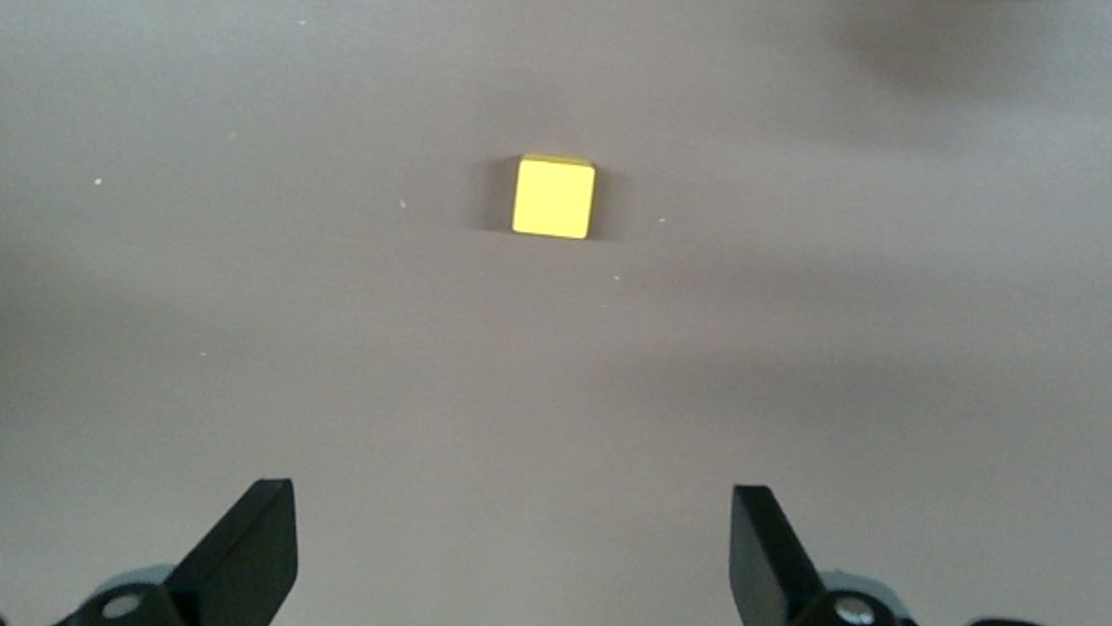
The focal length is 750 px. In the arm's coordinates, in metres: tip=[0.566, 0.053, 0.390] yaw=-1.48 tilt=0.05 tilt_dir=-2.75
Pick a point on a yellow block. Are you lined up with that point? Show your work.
Yellow block: pixel (554, 196)
Where the gripper would land: (539, 236)
Error right in the picture ≈ 0.009 m
Error up in the picture ≈ 0.026 m
Picture right, in the arm's axes = (cos(yaw), sin(yaw)) = (cos(-1.48), sin(-1.48)) = (0.091, -0.996)
Picture up, in the arm's axes = (-sin(yaw), cos(yaw)) = (0.996, 0.091)
Move = error right * picture right + error up * picture up = 0.009 * (0.091, -0.996) + 0.026 * (0.996, 0.091) = (0.027, -0.007) m
Goal = tip + move = (0.566, 0.053) + (0.027, -0.007) = (0.593, 0.046) m
Distance to move = sqrt(0.027^2 + (-0.007)^2) = 0.028 m
Lined up (within 0.02 m)? 0.028 >= 0.02, so no
